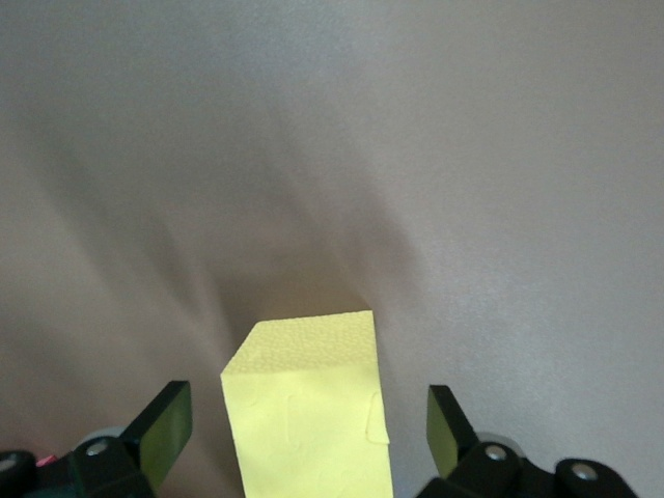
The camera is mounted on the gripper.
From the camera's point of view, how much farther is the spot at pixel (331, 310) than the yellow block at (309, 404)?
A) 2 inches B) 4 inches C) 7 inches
A
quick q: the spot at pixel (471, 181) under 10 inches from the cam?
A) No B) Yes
B
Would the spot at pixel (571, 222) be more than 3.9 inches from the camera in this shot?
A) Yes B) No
A
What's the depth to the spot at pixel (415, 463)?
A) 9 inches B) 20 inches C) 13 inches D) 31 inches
A
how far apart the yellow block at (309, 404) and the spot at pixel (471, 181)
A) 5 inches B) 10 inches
A
